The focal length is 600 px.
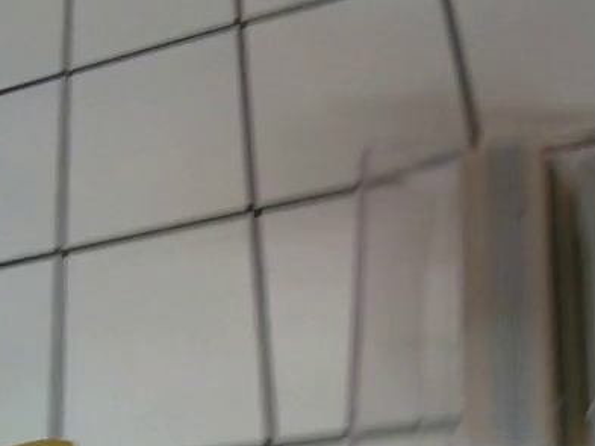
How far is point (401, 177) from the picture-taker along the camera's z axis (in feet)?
0.818

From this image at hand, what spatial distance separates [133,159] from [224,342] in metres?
0.105

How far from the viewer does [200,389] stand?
0.250 metres

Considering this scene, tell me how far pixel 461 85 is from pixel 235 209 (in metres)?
0.112

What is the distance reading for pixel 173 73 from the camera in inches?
12.07

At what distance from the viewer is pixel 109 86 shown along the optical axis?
12.50 inches

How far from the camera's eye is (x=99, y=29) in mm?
333

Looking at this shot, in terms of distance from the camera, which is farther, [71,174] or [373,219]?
[71,174]

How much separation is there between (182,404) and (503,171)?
6.26 inches

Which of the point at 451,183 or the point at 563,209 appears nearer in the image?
the point at 563,209

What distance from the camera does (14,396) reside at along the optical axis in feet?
0.915

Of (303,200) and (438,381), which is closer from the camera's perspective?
(438,381)

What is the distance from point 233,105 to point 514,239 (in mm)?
156

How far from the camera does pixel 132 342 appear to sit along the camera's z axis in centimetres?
26.7

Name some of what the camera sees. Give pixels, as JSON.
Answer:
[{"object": "clear tray", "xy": [389, 333]}]

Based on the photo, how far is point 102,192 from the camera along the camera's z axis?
0.978 ft

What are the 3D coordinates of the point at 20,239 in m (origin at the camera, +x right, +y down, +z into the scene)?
(-0.136, 0.009, 0.306)

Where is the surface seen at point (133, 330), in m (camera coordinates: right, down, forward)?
(-0.072, 0.048, 0.269)
